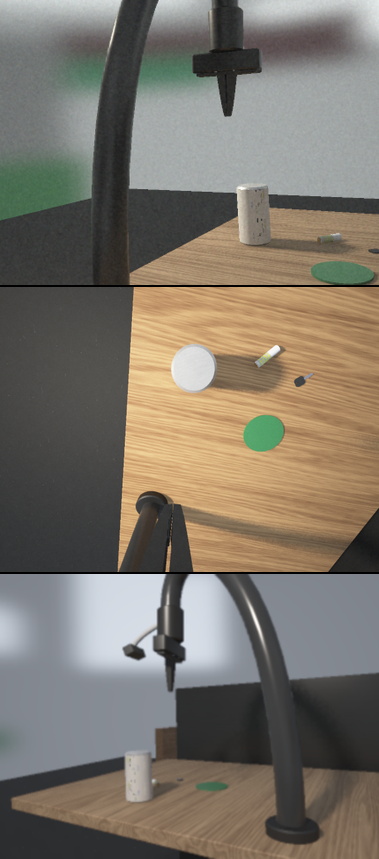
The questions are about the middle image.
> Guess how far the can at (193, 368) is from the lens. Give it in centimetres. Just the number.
22.2
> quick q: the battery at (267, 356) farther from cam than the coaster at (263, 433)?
No.
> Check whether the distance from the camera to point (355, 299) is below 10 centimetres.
No.
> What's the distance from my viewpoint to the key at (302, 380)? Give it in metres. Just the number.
0.338
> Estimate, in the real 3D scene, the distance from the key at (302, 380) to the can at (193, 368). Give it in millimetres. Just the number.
262
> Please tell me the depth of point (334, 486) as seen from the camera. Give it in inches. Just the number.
17.0
